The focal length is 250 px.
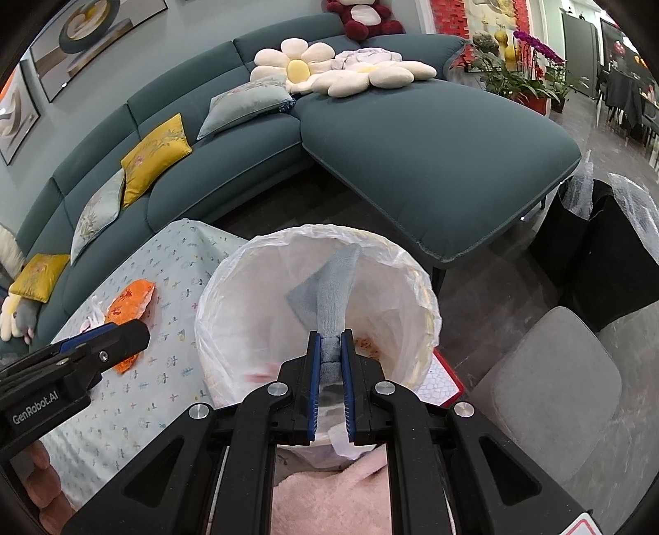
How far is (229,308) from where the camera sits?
0.966 feet

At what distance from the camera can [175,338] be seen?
11.80 inches

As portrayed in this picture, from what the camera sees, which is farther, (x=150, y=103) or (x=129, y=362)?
(x=150, y=103)

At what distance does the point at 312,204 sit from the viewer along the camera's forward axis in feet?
3.626

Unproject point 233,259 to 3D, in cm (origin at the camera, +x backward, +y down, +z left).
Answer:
(-30.0, -2.3, 12.0)

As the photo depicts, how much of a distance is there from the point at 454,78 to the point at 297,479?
6.780 ft

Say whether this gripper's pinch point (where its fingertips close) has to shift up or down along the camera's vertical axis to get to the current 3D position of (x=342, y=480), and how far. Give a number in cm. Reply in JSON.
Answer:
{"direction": "down", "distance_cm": 11.1}

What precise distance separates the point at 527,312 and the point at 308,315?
0.742 meters

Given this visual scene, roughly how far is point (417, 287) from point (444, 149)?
0.396m

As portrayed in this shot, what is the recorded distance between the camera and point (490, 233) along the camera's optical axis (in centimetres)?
41.8

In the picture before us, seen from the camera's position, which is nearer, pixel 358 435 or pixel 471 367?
pixel 358 435

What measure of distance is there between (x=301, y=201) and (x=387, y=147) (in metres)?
0.681

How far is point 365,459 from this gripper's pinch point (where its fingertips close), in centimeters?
12.7

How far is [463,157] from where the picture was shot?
0.437 m

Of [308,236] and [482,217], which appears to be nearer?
[308,236]

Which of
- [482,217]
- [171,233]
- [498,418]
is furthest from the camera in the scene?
[171,233]

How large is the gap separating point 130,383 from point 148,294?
0.152 m

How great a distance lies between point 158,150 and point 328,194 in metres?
0.823

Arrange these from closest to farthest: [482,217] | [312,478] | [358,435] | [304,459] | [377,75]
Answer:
[358,435], [312,478], [304,459], [482,217], [377,75]

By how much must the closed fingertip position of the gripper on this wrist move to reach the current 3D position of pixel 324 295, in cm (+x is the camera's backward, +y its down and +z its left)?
(-1.4, -2.6, 0.5)

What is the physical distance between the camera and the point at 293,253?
32.8cm

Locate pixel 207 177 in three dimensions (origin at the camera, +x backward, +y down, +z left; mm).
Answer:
(-806, -366, 452)

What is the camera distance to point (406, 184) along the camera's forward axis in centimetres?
46.7

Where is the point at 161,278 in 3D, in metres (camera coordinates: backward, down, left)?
(-0.389, 0.002, 0.306)

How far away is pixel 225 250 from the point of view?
0.524m

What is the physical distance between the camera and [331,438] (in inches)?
6.54

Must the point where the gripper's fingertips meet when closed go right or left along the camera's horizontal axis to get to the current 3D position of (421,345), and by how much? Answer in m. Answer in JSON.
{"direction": "right", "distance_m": 0.075}
